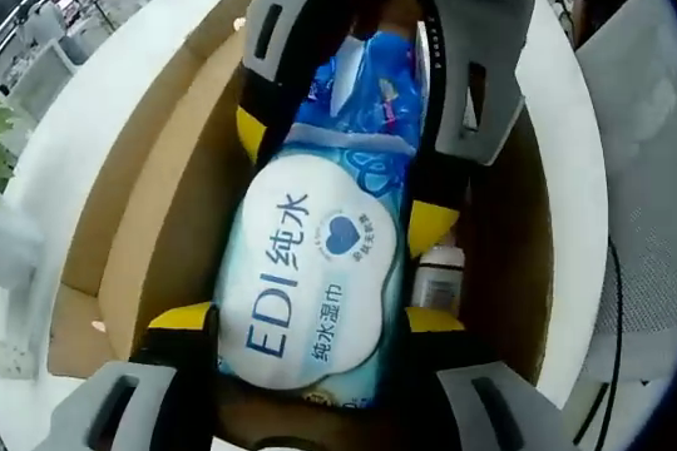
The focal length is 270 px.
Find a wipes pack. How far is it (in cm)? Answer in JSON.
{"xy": [307, 295], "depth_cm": 10.5}
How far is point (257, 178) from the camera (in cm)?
13.1
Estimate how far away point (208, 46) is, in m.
0.27
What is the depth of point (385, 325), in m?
0.10
